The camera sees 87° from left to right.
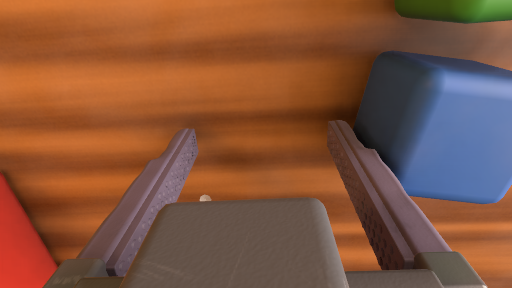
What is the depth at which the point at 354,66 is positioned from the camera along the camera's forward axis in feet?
0.515

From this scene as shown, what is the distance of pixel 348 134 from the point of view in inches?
5.63

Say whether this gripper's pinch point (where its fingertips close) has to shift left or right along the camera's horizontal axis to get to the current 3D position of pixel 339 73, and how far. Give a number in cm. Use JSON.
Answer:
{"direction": "right", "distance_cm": 4.6}

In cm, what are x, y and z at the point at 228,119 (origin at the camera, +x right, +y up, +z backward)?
(-1.8, 1.6, -17.4)

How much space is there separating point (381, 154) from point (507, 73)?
0.059m

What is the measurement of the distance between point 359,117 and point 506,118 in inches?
2.57

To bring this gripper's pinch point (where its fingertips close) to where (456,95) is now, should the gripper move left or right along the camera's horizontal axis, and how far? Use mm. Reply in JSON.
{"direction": "right", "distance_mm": 73}

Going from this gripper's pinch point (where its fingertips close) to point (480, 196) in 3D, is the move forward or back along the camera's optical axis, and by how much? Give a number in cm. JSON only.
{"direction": "back", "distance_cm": 4.5}

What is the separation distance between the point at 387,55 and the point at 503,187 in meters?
0.080

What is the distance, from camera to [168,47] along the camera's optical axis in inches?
6.11

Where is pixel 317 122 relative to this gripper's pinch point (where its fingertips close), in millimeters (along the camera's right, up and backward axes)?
(36, 9, -5)

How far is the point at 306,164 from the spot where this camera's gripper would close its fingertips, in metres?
0.042

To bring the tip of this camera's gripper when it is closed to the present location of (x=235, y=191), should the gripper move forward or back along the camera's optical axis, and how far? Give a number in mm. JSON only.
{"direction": "forward", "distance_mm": 32}

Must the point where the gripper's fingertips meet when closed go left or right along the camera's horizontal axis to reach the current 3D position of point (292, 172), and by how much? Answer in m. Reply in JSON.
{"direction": "right", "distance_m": 0.023}

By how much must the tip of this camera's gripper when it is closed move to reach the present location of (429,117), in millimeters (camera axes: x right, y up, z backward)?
(65, 6, 61)

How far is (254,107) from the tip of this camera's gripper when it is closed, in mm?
19

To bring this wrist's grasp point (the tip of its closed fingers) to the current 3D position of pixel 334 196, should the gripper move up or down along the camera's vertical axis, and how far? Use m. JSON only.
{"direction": "down", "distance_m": 0.043}

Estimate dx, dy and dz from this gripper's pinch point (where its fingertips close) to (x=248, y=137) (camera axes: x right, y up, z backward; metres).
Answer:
(-0.008, 0.000, -0.011)

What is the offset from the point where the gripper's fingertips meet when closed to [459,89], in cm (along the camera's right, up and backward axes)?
(7.3, 1.6, 6.7)

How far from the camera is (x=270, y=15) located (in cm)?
14.6
